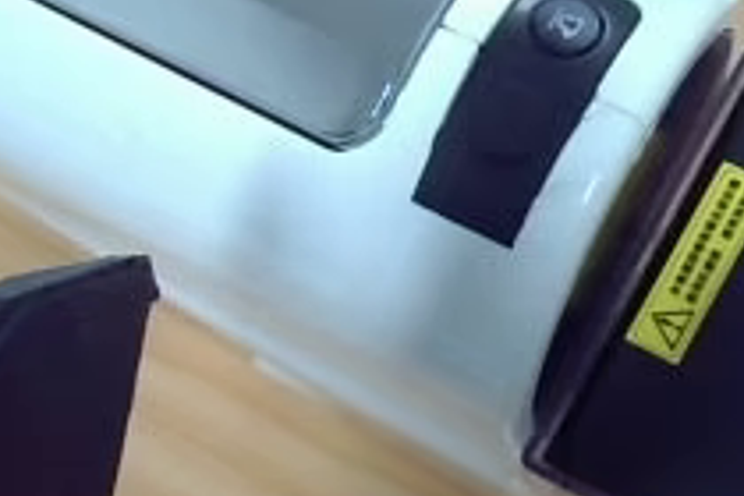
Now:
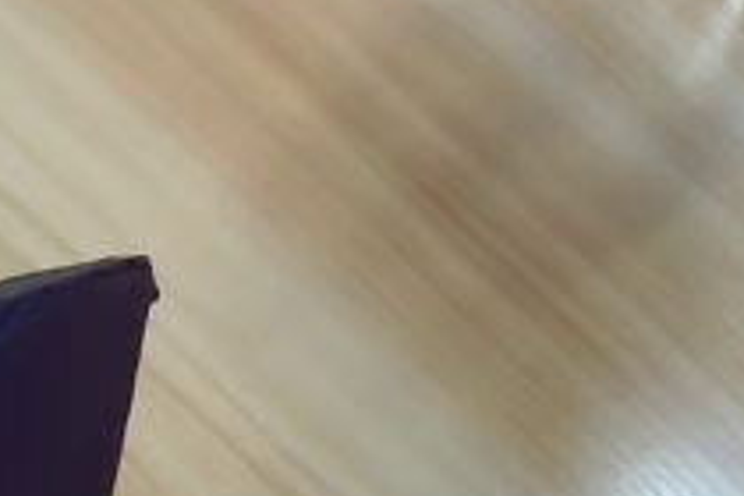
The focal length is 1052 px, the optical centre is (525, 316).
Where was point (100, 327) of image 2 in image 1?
on the gripper
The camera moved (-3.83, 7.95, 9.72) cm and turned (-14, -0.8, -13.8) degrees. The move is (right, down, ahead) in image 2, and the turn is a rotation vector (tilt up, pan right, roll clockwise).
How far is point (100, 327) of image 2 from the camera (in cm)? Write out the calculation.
In image 1: it moves with the camera, so can't triangulate
Depth: about 10.6 cm
